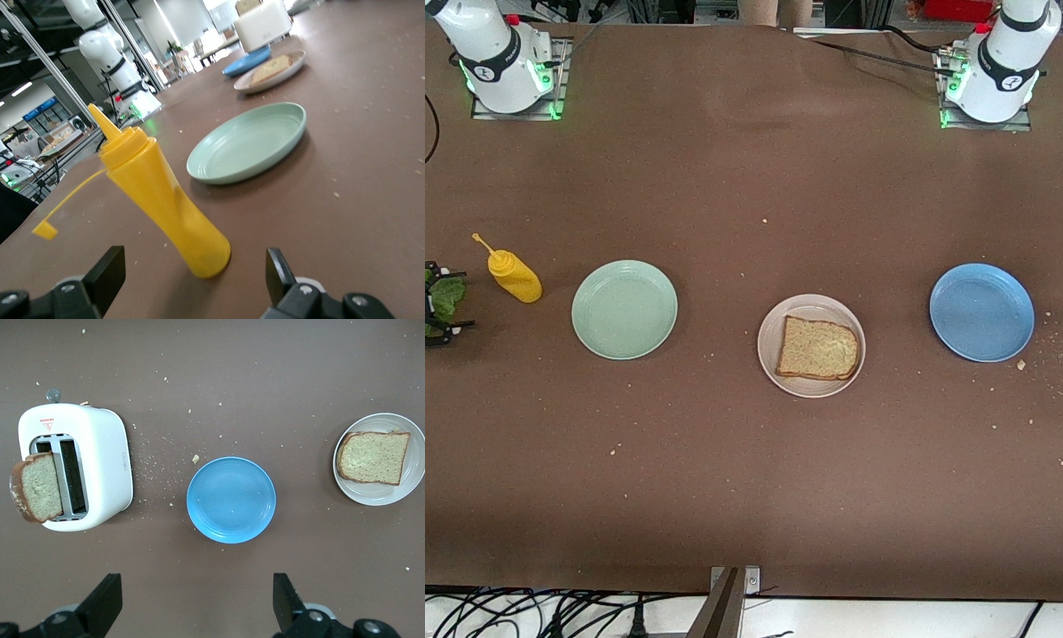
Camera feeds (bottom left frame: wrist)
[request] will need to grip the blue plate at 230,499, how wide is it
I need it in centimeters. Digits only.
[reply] 20
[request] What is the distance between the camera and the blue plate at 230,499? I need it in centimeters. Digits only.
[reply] 59
